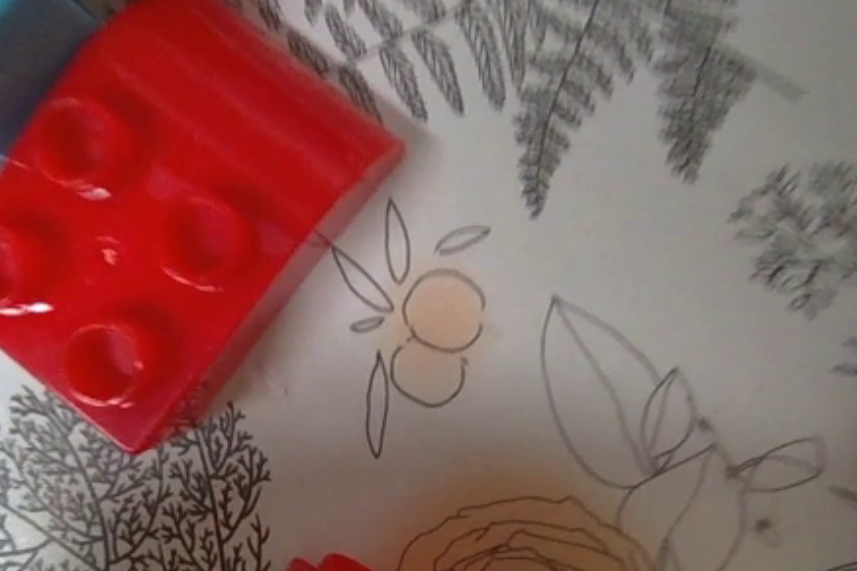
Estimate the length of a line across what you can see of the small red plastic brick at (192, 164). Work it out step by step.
True size ≈ 4.6 cm
Edges: (30, 370), (281, 53)
Apparent size = √((281 − 30)² + (370 − 53)²) = 404 px
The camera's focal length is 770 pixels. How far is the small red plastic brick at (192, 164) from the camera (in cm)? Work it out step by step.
Depth = focal length × true size / apparent size = 770 × 4.6 / 404 = 8.8 cm
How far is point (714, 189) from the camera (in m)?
0.095
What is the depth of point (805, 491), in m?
0.096
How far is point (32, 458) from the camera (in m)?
0.105
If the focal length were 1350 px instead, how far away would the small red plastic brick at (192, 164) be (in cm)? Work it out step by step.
Depth = focal length × true size / apparent size = 1350 × 4.6 / 404 = 15.4 cm
